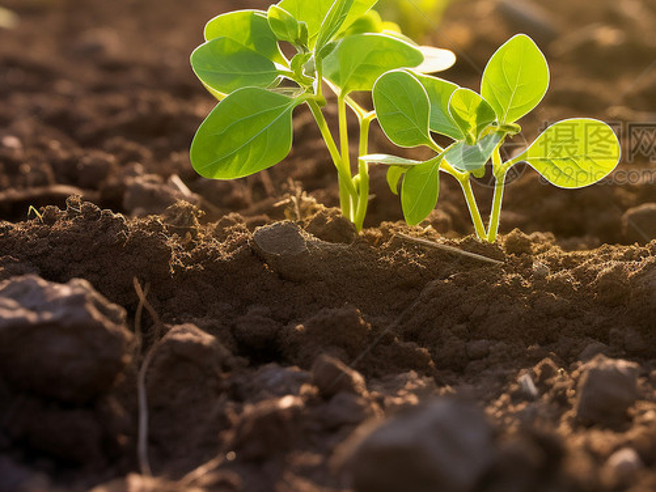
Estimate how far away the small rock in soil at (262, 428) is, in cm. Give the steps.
Opposite edges: (234, 430), (301, 430)
Physical size ≈ 2.2 cm
Apparent size = 301 - 234 = 67 px
Focal length ≈ 1640 px
Distance = focal length × physical size / apparent size = 1640 × 2.2 / 67 = 53.9 cm
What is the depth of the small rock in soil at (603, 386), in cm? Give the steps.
Opposite edges: (604, 356), (604, 426)
Physical size ≈ 2.3 cm
Apparent size = 426 - 356 = 70 px
Distance = focal length × physical size / apparent size = 1640 × 2.3 / 70 = 53.9 cm
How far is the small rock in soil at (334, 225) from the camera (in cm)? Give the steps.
Opposite edges: (305, 229), (356, 229)
Physical size ≈ 2.0 cm
Apparent size = 356 - 305 = 51 px
Distance = focal length × physical size / apparent size = 1640 × 2.0 / 51 = 64.3 cm
